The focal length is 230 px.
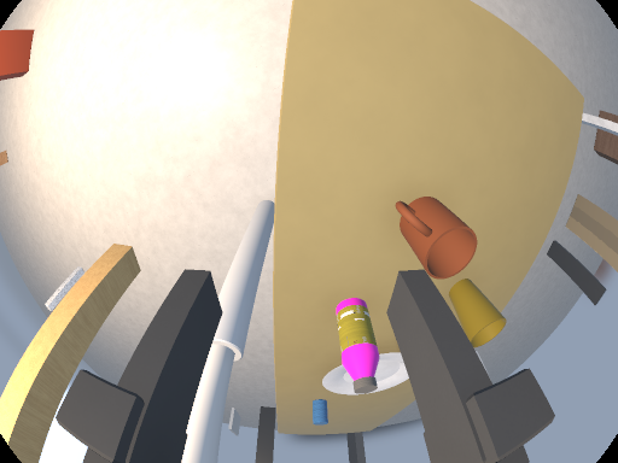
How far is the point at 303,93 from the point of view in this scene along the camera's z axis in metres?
0.21

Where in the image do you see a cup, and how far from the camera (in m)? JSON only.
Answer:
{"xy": [476, 312], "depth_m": 0.271}

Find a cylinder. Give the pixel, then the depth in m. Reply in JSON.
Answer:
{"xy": [320, 411], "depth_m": 0.550}

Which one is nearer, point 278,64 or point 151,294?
point 278,64

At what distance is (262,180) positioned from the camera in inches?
36.84

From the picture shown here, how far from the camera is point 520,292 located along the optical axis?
1400 mm

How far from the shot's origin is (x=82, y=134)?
740 millimetres

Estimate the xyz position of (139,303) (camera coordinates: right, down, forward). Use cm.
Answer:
(-129.1, 54.7, 135.8)

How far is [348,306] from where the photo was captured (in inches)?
13.14

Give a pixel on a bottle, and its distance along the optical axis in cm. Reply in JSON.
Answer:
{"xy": [357, 344], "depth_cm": 27.3}

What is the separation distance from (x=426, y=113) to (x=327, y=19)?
14.9cm

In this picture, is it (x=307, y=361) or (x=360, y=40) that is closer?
(x=360, y=40)

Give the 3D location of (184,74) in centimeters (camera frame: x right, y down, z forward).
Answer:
(-51.1, -64.4, 68.7)

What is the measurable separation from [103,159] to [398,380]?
1.59 meters

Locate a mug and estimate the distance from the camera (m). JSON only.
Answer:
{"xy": [439, 223], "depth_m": 0.209}

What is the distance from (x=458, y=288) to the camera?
33.1 cm

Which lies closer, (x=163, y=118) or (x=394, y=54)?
(x=394, y=54)

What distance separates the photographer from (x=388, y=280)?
331mm

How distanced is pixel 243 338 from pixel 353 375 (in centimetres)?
26.0

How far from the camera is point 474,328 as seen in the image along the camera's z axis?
0.26 metres

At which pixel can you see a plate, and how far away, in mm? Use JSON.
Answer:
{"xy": [384, 375], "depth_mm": 502}

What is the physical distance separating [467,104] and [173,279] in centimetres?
151.0
